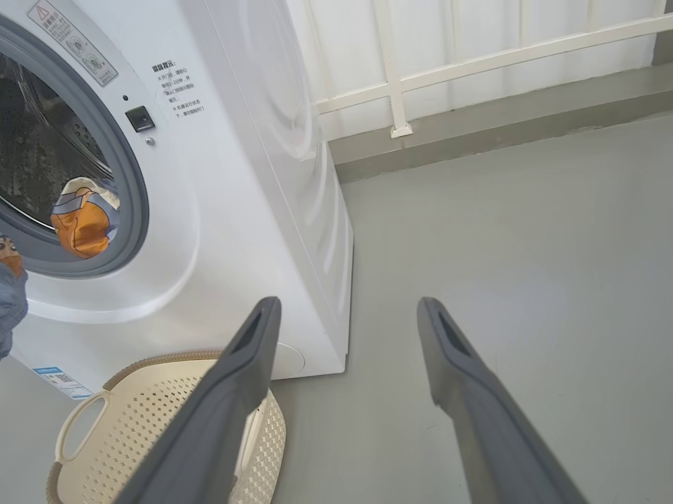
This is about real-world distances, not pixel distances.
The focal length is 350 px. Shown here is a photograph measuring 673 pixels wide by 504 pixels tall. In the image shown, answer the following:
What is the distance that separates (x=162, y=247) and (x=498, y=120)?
3.043 feet

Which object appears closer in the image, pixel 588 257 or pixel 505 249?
pixel 588 257

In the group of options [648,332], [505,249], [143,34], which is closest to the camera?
[143,34]

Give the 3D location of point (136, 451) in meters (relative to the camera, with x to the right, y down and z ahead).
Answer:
(-0.304, 0.305, 0.509)

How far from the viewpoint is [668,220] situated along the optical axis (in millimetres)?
586

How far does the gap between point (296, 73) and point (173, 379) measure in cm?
52.1

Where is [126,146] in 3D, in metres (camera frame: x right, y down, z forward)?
(-0.216, -0.109, 0.347)

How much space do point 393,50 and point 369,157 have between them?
0.28m

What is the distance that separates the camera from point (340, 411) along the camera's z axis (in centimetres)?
49.7

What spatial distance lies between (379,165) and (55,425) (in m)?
0.97

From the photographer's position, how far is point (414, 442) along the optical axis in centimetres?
43.1

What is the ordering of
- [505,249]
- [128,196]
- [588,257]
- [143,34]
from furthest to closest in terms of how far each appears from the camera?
[505,249]
[588,257]
[128,196]
[143,34]

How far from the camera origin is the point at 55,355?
55.8 cm

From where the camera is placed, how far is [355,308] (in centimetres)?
64.8

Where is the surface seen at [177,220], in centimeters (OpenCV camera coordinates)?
(-18.4, -3.7, 39.4)

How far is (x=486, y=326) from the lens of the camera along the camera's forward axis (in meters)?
0.53

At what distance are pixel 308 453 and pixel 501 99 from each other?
110.1 centimetres

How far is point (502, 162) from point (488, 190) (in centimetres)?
14.2

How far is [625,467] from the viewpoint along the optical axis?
342mm

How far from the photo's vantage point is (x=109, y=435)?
1.593ft

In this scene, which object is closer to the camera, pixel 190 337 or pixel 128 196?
pixel 128 196

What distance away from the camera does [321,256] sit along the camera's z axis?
0.50m

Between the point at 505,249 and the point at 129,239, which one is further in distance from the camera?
the point at 505,249
